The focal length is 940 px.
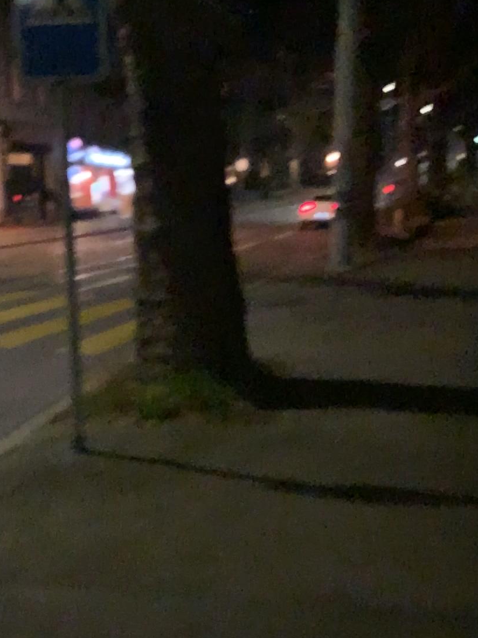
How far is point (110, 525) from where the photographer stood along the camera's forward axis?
463 centimetres

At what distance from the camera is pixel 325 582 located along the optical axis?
3858mm

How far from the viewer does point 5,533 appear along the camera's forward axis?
454 centimetres

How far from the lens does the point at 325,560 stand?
4.11m

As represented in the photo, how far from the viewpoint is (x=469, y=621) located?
3.43m

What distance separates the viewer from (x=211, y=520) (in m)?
4.67
